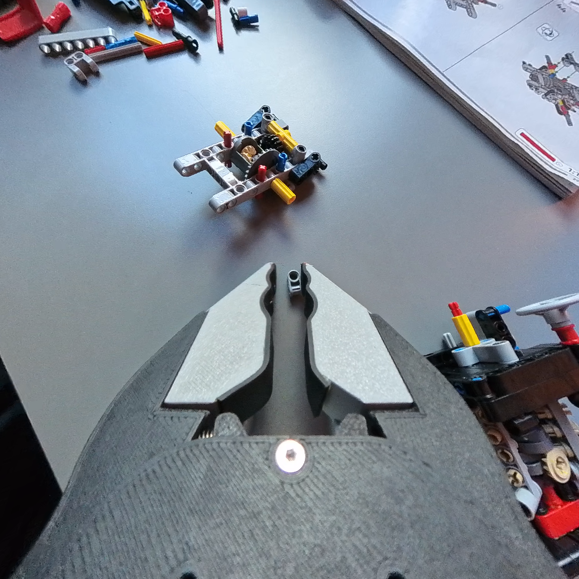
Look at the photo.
need distance the surface at <356, 306> to the steering wheel at <551, 305>
8.2 cm.
In three-dimensional space, how far apart are the small grey-framed gear assembly at <250, 159> and the surface at <372, 262>?
10.0 cm.
When you look at this photo, can you tell me which of the two, the surface at <168, 468> or the small grey-framed gear assembly at <250, 159>, is positioned farther away from the camera that took it?
The small grey-framed gear assembly at <250, 159>.
Work out how far the surface at <174, 230> is from the surface at <309, 191>.
9.4 cm.
Is the distance from the camera to the surface at <174, 230> smaller than the distance from the camera to the surface at <356, 306>?
Nope.
Which one's nearer, the steering wheel at <551, 305> or the surface at <191, 51>?
The steering wheel at <551, 305>.
Determine the distance from the surface at <191, 51> to the surface at <145, 512>.
27.9 cm.
Depth check: which is nearer the camera, the surface at <372, 262> or the surface at <145, 512>?
The surface at <145, 512>.
